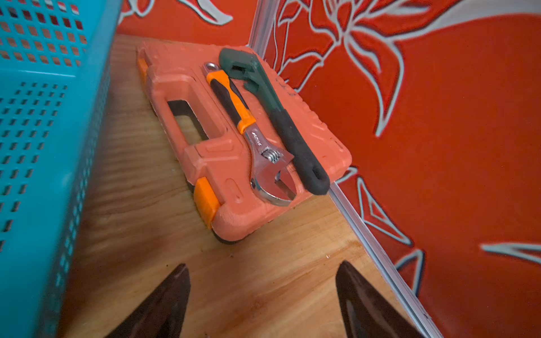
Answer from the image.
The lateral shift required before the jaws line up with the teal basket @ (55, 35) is 24.6 cm left.
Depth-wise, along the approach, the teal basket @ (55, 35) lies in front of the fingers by 19.4 cm.
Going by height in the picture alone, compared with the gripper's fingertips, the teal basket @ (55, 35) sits higher.
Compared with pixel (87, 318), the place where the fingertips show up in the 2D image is higher.
